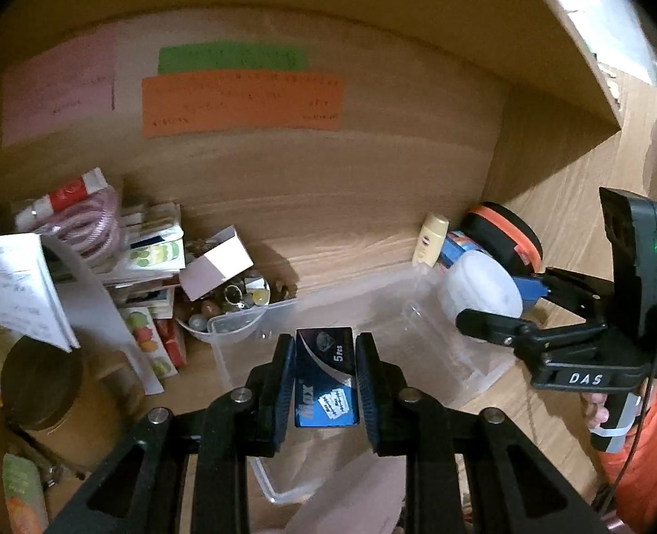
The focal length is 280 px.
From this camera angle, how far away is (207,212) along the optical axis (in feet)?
0.946

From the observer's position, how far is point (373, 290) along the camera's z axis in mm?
306

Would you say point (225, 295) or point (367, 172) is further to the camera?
point (367, 172)

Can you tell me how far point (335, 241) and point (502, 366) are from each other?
0.264m

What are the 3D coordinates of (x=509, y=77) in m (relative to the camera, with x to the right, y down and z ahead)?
(0.265, -0.278, 0.272)

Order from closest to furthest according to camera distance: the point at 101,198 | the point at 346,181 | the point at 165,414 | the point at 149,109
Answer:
1. the point at 165,414
2. the point at 101,198
3. the point at 149,109
4. the point at 346,181

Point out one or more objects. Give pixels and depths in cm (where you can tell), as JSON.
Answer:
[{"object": "small blue box", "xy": [325, 378], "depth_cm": 10.8}, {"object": "clear plastic bin", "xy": [373, 305]}, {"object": "pink box", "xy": [216, 264], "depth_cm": 25.2}, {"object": "brown lidded jar", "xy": [41, 383]}]

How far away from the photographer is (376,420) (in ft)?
0.227

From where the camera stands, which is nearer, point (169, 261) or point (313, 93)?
point (169, 261)

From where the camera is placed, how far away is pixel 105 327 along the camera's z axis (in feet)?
0.565

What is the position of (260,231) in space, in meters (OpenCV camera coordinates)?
(-0.083, -0.043, 0.330)

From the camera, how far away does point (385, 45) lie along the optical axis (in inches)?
9.31

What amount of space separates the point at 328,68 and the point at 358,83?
0.039m

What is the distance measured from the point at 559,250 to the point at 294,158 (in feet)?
1.355

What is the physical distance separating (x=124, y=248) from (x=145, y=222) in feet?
0.130

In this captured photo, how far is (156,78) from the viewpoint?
0.590ft

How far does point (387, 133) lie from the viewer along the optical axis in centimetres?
31.1

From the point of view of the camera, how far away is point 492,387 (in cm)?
28.7
